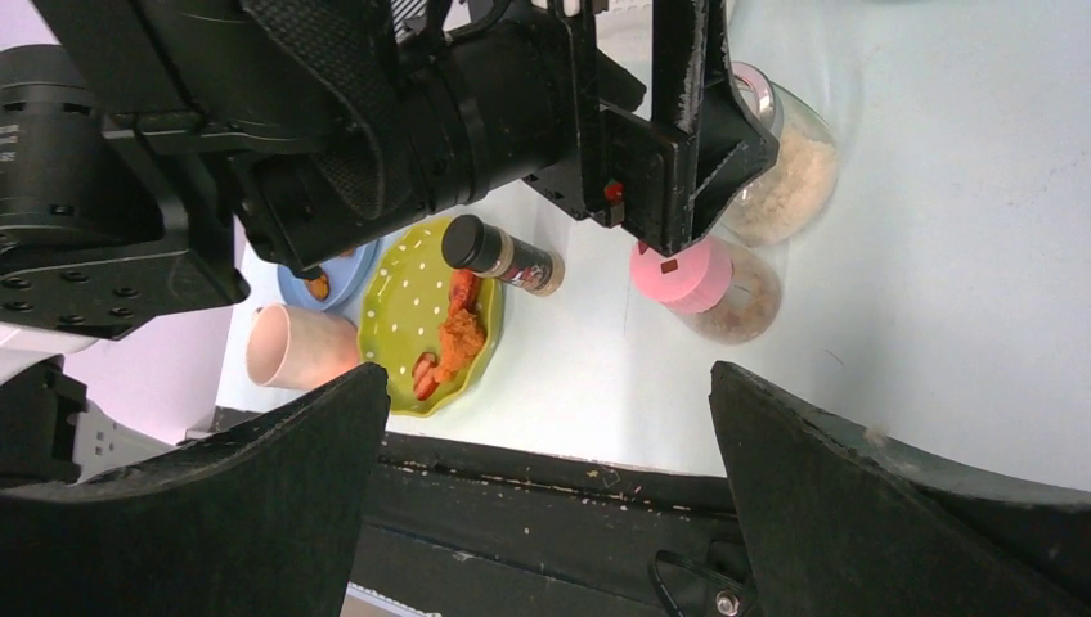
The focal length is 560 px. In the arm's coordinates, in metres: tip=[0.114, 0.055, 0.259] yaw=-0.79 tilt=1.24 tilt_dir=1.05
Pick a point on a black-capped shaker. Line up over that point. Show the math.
Black-capped shaker: pixel (502, 257)
Going straight down, the gripper lands at: (796, 422)
Error right in the image ≈ -0.173 m
Error up in the image ≈ 0.124 m
Image right, in the arm's axes = (cos(yaw), sin(yaw)) = (cos(-0.79), sin(-0.79)) = (0.704, -0.710)
Image up, in the arm's axes = (-sin(yaw), cos(yaw)) = (0.710, 0.704)
Move = error right * image right + error up * image up = -0.173 * (0.704, -0.710) + 0.124 * (0.710, 0.704) = (-0.034, 0.210) m
Target = tip + move = (0.114, 0.055) + (-0.034, 0.210) = (0.080, 0.265) m
Distance to move = sqrt((-0.034)^2 + 0.210^2) = 0.213 m
Already lined up (within 0.02 m)? 0.213 >= 0.02, so no
